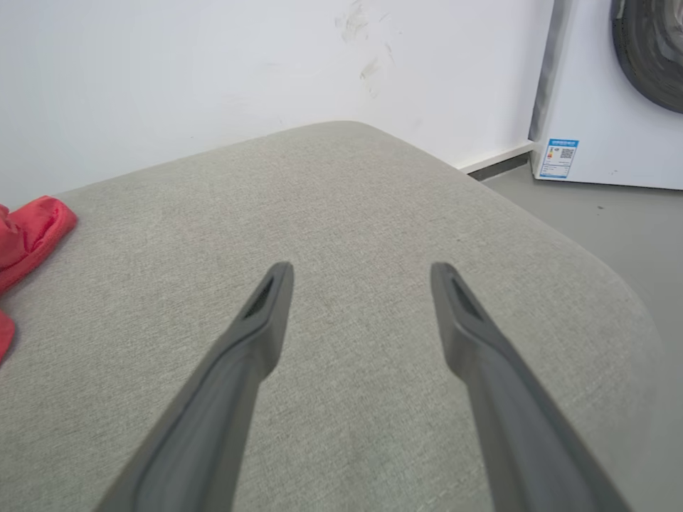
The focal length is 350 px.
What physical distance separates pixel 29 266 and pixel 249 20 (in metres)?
0.500

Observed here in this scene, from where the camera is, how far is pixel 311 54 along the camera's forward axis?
63.5 cm

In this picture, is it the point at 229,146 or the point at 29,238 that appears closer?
the point at 29,238

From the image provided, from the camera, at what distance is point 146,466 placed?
0.056 metres

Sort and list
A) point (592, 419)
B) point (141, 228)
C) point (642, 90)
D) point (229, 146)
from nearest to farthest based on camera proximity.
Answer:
point (592, 419) < point (141, 228) < point (229, 146) < point (642, 90)

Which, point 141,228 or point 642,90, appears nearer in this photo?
point 141,228

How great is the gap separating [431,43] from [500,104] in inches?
10.54

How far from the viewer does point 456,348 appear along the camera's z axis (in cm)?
8.4

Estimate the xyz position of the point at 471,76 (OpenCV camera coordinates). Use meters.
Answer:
(0.299, -0.414, 0.784)

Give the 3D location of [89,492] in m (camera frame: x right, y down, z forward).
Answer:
(-0.124, 0.117, 0.172)

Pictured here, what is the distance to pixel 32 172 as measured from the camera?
0.562 meters

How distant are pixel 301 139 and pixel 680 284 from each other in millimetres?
737

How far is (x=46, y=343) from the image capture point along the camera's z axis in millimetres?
234

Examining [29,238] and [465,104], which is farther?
[465,104]

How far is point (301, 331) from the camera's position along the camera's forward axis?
228 millimetres

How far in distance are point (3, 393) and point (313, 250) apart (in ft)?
0.698

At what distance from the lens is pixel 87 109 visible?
1.802ft

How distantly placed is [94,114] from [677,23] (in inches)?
41.65

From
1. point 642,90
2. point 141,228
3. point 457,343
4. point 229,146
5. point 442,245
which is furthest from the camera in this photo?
point 642,90

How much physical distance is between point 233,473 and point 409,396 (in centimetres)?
14.7

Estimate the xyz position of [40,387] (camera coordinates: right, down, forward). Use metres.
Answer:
(-0.181, 0.079, 0.211)

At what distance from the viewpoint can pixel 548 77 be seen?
33.30 inches

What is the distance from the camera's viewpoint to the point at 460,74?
0.772m
